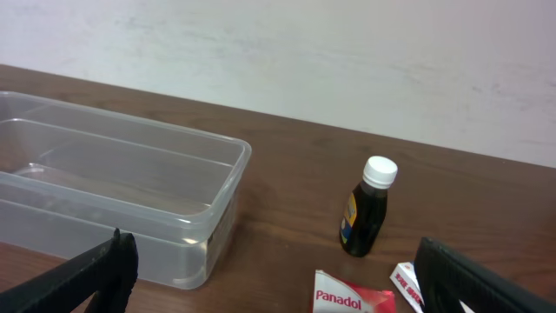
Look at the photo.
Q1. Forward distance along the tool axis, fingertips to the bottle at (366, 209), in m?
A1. 0.167 meters from the fingertips.

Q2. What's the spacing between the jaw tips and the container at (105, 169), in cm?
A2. Approximately 33.3 centimeters.

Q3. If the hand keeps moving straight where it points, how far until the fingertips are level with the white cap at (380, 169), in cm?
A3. 16.9 centimeters along the approach axis.

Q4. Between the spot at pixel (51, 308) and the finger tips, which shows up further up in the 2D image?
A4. In the 2D image, the finger tips appear further up.

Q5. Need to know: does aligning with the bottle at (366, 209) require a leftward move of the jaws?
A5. No

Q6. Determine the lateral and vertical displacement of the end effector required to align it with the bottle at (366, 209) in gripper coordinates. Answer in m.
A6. The gripper should go 0.091 meters right and 0.098 meters down.

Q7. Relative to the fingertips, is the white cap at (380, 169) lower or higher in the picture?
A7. In the picture, the white cap at (380, 169) appears higher than the fingertips.

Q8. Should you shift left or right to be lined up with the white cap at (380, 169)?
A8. Right, no doubt.

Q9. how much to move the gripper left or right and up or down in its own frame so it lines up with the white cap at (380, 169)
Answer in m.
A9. Go 0.100 meters right and 0.053 meters down.

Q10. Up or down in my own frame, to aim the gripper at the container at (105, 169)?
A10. Move down.

